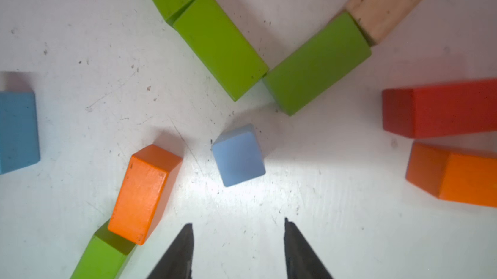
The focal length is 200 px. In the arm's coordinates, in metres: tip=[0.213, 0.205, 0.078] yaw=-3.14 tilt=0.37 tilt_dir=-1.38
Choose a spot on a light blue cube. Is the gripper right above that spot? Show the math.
Light blue cube: pixel (237, 154)
Spot straight below the gripper: (250, 176)
Gap right in the picture ≈ -0.008 m
Gap up in the picture ≈ 0.025 m
Picture right, in the arm's axes = (cos(yaw), sin(yaw)) = (cos(-3.14), sin(-3.14)) = (-1.000, -0.002)
Picture up, in the arm's axes = (-sin(yaw), cos(yaw)) = (0.002, -1.000)
Move = gap right * picture right + gap up * picture up = -0.008 * (-1.000, -0.002) + 0.025 * (0.002, -1.000) = (0.008, -0.025) m
New position = tip + move = (0.213, 0.205) + (0.008, -0.025) = (0.221, 0.180) m
Length of the move = sqrt(0.008^2 + (-0.025)^2) = 0.026 m
Lined up (within 0.02 m)? 0.026 >= 0.02, so no
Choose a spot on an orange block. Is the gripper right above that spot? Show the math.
Orange block: pixel (154, 166)
Spot straight below the gripper: (250, 176)
Gap right in the picture ≈ -0.066 m
Gap up in the picture ≈ 0.016 m
Picture right, in the arm's axes = (cos(yaw), sin(yaw)) = (cos(-3.14), sin(-3.14)) = (-1.000, -0.002)
Picture up, in the arm's axes = (-sin(yaw), cos(yaw)) = (0.002, -1.000)
Move = gap right * picture right + gap up * picture up = -0.066 * (-1.000, -0.002) + 0.016 * (0.002, -1.000) = (0.066, -0.016) m
New position = tip + move = (0.213, 0.205) + (0.066, -0.016) = (0.279, 0.189) m
Length of the move = sqrt(0.066^2 + (-0.016)^2) = 0.068 m
Lined up (within 0.02 m)? 0.068 >= 0.02, so no
